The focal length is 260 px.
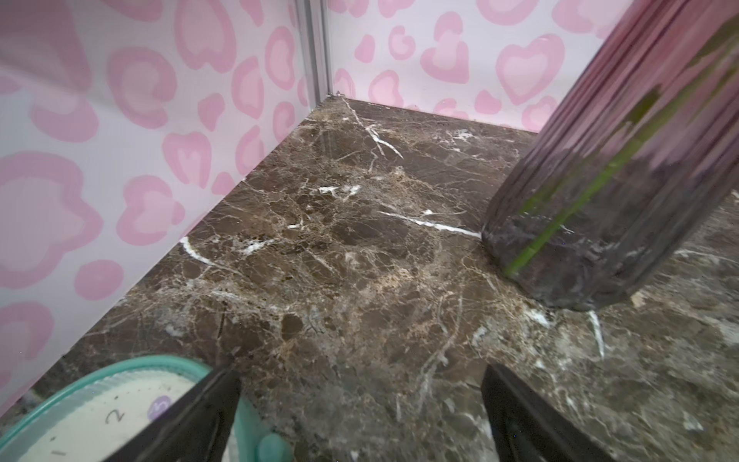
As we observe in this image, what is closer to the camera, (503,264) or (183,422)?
(183,422)

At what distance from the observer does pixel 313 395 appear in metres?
0.157

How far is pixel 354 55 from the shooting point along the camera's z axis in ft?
1.326

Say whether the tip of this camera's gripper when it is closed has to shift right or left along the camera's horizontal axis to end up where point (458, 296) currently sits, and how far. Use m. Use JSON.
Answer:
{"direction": "right", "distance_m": 0.074}

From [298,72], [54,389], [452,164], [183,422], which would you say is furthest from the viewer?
[298,72]

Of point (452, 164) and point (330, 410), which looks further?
point (452, 164)

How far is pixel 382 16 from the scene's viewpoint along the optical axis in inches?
14.07

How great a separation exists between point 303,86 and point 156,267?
1.054 feet

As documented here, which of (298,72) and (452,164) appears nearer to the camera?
(452,164)

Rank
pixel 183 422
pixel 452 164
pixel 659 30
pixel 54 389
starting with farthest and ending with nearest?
pixel 452 164 → pixel 54 389 → pixel 659 30 → pixel 183 422

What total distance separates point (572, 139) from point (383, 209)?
0.501 feet

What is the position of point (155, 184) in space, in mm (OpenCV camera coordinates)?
(-204, -43, 257)

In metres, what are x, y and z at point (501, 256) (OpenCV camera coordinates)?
(0.104, 0.018, 0.192)

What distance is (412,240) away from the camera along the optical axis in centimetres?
23.1

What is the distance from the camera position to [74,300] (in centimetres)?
21.8

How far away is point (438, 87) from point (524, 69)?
11.0 cm

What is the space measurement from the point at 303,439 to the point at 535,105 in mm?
440

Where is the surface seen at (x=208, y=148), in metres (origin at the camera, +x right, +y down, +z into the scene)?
(-0.177, -0.089, 0.299)

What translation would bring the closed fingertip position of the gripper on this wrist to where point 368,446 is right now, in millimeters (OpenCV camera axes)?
(4, 60, 46)

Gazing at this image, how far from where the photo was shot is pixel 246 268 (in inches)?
8.48

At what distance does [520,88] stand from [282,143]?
329 mm

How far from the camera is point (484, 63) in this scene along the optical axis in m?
0.348

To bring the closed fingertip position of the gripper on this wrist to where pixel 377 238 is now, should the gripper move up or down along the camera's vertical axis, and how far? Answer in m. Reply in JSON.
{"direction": "up", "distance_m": 0.043}

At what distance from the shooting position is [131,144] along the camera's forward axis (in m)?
0.230

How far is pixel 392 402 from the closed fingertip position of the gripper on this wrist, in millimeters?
77

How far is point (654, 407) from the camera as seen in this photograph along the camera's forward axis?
150mm

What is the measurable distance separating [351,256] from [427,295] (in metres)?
0.068
